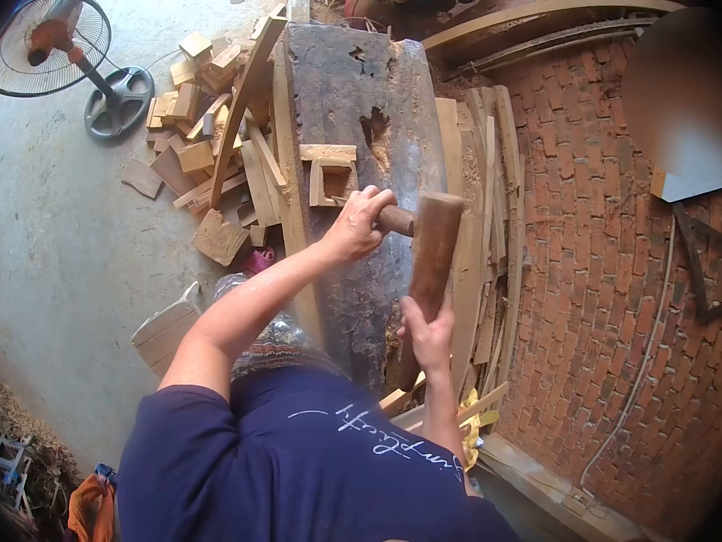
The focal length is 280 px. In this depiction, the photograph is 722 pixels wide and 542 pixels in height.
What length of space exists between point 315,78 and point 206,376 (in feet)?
1.992

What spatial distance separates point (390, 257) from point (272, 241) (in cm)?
68.3

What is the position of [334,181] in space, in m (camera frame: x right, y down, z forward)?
(-0.053, -0.179, 0.537)

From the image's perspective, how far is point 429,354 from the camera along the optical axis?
0.350 m

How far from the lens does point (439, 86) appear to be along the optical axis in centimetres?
114.6

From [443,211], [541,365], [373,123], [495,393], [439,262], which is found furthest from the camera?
[541,365]

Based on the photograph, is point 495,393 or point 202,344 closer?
point 202,344

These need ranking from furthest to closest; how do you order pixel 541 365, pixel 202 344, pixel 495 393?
1. pixel 541 365
2. pixel 495 393
3. pixel 202 344

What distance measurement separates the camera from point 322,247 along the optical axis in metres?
0.363

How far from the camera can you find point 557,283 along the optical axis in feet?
4.062

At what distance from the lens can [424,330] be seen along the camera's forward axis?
0.351 m

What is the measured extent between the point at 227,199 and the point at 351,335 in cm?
82.6

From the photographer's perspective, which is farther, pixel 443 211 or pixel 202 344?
pixel 443 211

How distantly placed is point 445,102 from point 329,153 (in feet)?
2.235

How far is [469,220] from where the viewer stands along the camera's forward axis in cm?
102.5

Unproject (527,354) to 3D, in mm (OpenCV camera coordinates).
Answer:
(1081, 537, 1508)

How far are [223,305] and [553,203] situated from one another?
1.520 metres

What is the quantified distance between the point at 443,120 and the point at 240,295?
98.3 cm

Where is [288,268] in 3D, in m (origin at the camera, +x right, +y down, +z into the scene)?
(-0.090, -0.003, 0.337)

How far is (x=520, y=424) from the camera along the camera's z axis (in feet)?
5.188

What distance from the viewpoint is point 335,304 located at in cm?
62.8

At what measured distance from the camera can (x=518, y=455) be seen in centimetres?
153.4
